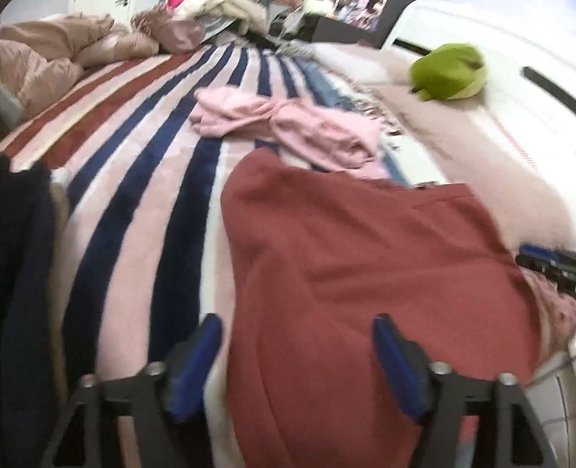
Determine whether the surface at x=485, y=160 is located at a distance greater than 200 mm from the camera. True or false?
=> True.
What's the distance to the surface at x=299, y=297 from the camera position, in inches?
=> Around 5.9 in.
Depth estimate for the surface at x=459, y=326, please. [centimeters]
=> Around 15.0 cm.
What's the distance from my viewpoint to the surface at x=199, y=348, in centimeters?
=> Around 8.1 cm.
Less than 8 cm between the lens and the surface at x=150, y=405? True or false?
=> True.
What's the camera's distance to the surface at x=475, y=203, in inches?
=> Around 9.8 in.
